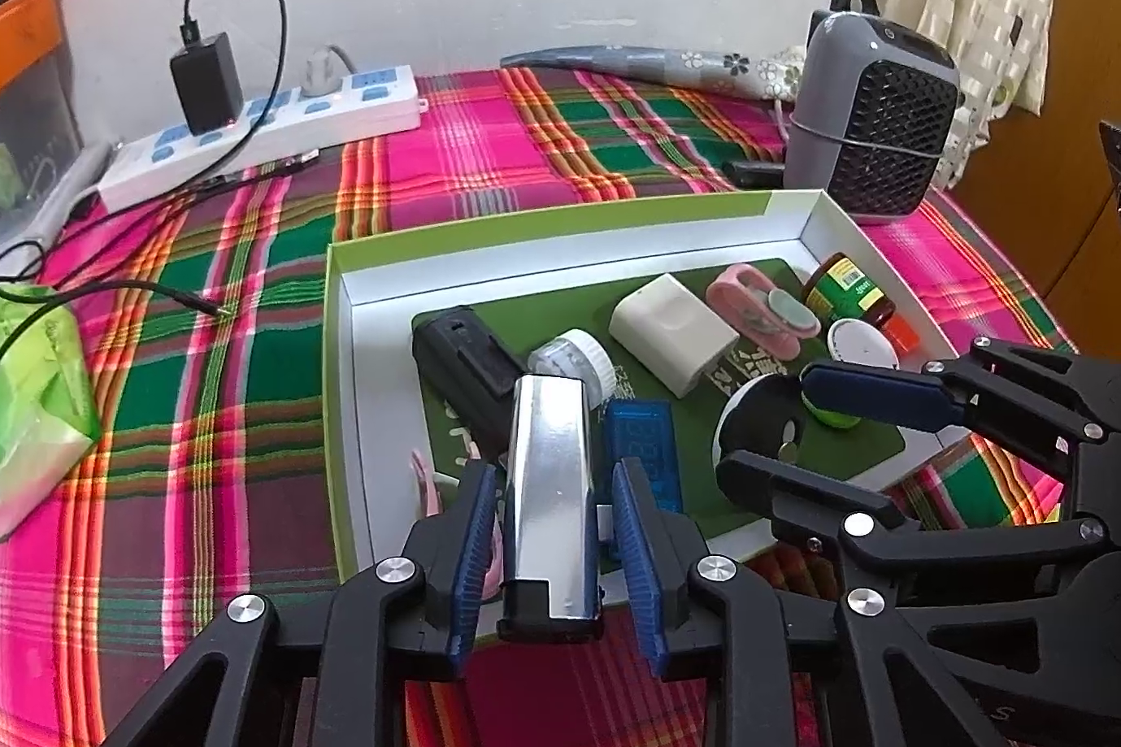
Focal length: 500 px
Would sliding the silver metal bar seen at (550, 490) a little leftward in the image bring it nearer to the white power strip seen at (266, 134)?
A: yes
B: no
A
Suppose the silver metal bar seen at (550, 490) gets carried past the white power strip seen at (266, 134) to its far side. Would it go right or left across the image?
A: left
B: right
A
